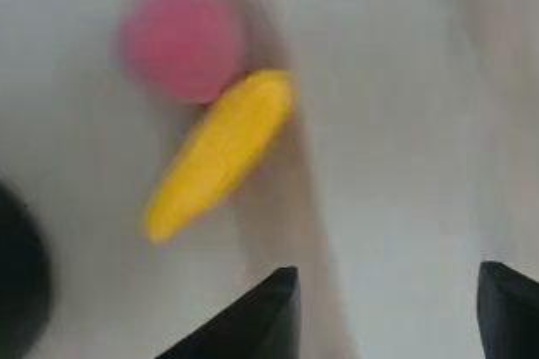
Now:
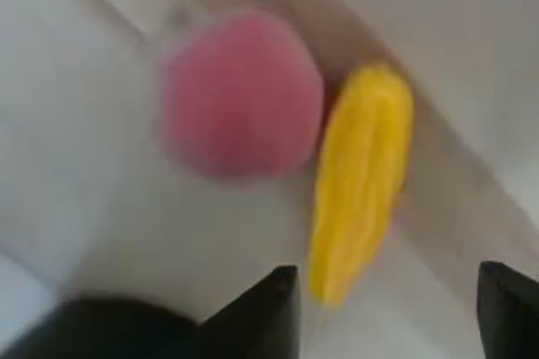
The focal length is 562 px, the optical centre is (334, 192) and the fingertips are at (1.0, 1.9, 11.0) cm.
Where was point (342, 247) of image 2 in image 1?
[189, 192]
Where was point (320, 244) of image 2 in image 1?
[173, 183]
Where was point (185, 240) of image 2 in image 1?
[59, 134]
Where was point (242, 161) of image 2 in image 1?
[162, 82]
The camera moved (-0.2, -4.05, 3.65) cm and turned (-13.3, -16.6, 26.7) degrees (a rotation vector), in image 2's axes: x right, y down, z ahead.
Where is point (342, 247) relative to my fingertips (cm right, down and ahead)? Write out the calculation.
Match in image 1: (189, 192)
Lens distortion: small
Corrected for the turn = (189, 192) rotated by (13.3, 16.6, -26.7) degrees = (334, 93)
Disparity in y = 93 − 247 = -154 px
Pixels from centre = 93 − 192 = -99 px
Depth = (focal length × move down − pixels from centre × move ahead) ÷ disparity = (562 × (-4.05) − (-99) × 3.65) ÷ (-154) = (-2276.1 − (-361.35)) ÷ (-154) = -1914.75 ÷ (-154) = 12.4 cm
Right of the camera = (x − centre x) × depth ÷ focal length = (342 − 334) × 12.4 ÷ 562 = 0.2 cm
Down from the camera = (y − centre y) × depth ÷ focal length = (247 − 192) × 12.4 ÷ 562 = 1.2 cm
Offset = (right, down, depth) − fingertips = (0.2, 1.2, 12.4) − (1.0, 1.9, 11.0) = (-0.8, -0.7, 1.4) cm
Would closing now pinch that exact spot? no
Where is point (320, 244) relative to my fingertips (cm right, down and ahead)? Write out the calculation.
Match in image 1: (173, 183)
Lens distortion: small
Corrected for the turn = (173, 183) rotated by (13.3, 16.6, -26.7) degrees = (317, 92)
Disparity in y = 92 − 244 = -152 px
Pixels from centre = 92 − 192 = -100 px
Depth = (focal length × move down − pixels from centre × move ahead) ÷ disparity = (562 × (-4.05) − (-100) × 3.65) ÷ (-152) = (-2276.1 − (-365)) ÷ (-152) = -1911.1 ÷ (-152) = 12.6 cm
Right of the camera = (x − centre x) × depth ÷ focal length = (320 − 334) × 12.6 ÷ 562 = -0.3 cm
Down from the camera = (y − centre y) × depth ÷ focal length = (244 − 192) × 12.6 ÷ 562 = 1.2 cm
Offset = (right, down, depth) − fingertips = (-0.3, 1.2, 12.6) − (1.0, 1.9, 11.0) = (-1.3, -0.7, 1.6) cm
Would closing now pinch that exact spot? no
